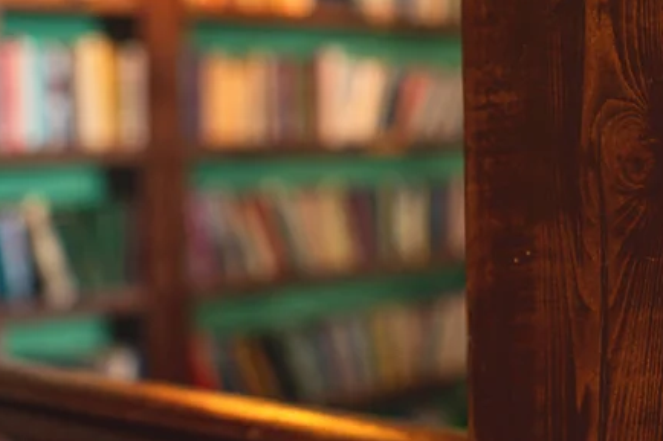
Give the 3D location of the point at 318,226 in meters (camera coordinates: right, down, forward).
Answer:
(-0.04, 0.02, 3.32)

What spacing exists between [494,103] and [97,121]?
86.2 inches

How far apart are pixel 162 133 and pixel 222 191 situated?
0.36 meters

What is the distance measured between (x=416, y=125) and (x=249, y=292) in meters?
0.79

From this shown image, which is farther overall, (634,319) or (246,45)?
(246,45)

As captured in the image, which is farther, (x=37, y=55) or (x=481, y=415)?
(x=37, y=55)

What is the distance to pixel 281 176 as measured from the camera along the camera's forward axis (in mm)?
3493

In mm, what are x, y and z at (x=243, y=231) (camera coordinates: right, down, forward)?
(-235, 29, 3157)

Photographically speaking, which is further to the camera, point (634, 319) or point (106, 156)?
point (106, 156)

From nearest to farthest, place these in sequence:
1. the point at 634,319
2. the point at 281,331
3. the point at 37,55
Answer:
the point at 634,319 < the point at 37,55 < the point at 281,331

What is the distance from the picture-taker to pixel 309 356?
3.31 meters

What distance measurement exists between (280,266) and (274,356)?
251mm

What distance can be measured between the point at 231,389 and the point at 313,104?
0.81 meters

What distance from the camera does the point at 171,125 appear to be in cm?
292

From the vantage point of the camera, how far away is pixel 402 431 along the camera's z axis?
83cm

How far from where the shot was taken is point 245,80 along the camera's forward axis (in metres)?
3.10

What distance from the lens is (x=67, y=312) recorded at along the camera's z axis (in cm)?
275

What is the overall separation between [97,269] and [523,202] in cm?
224

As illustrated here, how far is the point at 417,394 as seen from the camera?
3641 mm

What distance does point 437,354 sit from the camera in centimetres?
370

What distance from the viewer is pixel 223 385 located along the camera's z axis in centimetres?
315

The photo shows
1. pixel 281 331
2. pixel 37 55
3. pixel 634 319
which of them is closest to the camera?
pixel 634 319

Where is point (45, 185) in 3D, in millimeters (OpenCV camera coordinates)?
(-725, -89, 2995)
